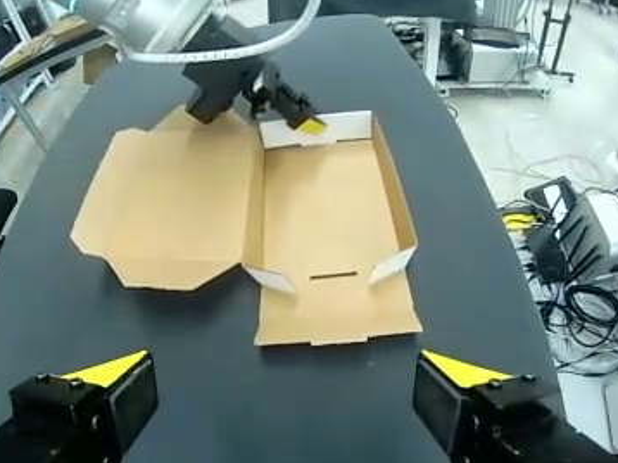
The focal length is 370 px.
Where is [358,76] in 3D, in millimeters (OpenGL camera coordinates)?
(83, 252, -552)

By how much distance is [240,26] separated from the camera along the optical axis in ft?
1.092

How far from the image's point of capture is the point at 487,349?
0.285m

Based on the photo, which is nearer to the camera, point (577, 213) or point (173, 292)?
point (173, 292)

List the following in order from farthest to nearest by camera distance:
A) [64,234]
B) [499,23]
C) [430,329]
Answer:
1. [499,23]
2. [64,234]
3. [430,329]

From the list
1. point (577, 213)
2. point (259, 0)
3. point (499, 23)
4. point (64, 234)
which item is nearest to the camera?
point (64, 234)

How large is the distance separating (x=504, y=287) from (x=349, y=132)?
261 mm

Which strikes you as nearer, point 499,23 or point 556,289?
point 556,289

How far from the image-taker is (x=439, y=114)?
1.557 feet

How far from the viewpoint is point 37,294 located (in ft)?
1.223

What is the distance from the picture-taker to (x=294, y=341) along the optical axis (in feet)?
1.014

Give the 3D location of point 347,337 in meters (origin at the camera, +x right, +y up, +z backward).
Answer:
(0.034, -0.091, -0.303)

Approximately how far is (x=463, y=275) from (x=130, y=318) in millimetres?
342

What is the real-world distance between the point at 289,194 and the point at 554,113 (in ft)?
6.289

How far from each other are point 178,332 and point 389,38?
0.635 meters

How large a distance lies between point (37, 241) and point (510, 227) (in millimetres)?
1322

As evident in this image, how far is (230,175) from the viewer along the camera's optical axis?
14.96 inches

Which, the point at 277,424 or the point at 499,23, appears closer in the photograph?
the point at 277,424

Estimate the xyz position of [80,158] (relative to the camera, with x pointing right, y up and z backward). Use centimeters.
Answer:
(-39.4, 12.9, -52.9)

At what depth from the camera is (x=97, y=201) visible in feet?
1.108

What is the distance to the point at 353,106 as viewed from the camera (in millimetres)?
504

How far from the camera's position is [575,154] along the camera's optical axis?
1.404 meters

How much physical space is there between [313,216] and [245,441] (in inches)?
9.31
